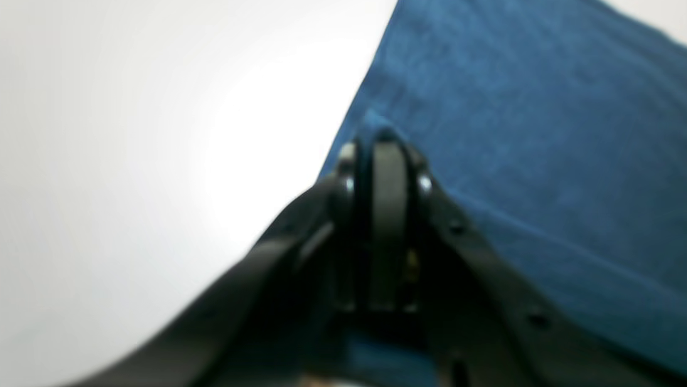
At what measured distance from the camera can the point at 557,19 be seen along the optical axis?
29.0cm

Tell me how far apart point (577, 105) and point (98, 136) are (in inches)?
11.28

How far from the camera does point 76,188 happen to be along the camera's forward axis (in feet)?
0.57

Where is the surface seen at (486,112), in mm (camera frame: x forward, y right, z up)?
(239, 91, 52)

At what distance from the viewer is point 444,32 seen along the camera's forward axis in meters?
0.26

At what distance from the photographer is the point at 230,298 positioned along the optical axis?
0.07 metres

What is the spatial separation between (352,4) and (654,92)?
240 millimetres

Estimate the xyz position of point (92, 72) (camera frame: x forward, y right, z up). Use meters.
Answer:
(0.197, -0.122, 0.059)

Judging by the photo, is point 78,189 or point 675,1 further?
point 675,1

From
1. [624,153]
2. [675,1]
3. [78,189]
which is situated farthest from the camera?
[675,1]

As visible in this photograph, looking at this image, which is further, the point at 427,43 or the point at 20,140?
the point at 427,43

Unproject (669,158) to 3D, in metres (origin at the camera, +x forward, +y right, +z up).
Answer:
(0.253, 0.230, 0.025)

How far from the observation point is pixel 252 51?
0.22 meters

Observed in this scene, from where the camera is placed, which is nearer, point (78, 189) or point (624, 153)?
point (78, 189)

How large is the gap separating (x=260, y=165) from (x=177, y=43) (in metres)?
0.08

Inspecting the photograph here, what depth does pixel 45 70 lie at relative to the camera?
193mm

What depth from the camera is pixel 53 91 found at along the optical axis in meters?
0.19

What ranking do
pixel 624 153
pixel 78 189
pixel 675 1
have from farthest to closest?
pixel 675 1, pixel 624 153, pixel 78 189

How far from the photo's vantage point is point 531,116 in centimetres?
24.5

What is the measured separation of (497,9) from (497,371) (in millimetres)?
289

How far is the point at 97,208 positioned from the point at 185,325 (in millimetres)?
139

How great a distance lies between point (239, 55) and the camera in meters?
0.22

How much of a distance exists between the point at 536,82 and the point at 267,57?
0.593 ft
